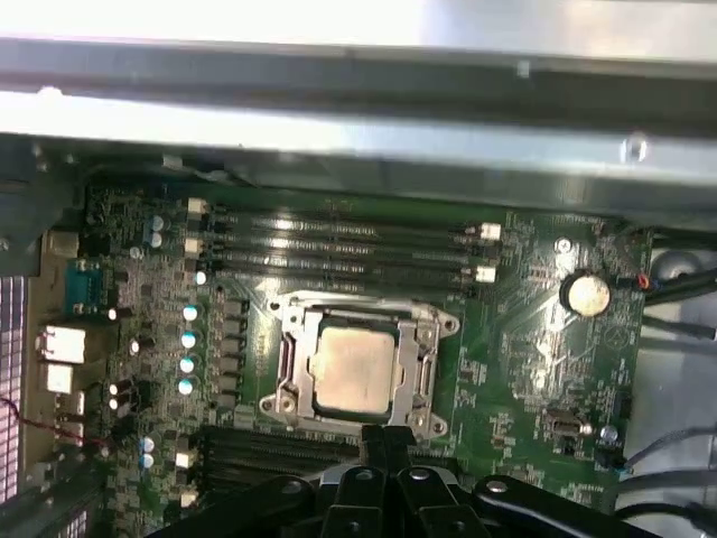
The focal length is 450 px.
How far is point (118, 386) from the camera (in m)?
0.25
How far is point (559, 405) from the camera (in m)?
0.23
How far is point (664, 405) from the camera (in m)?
0.24
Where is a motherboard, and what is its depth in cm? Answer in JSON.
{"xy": [285, 319], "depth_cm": 24.0}
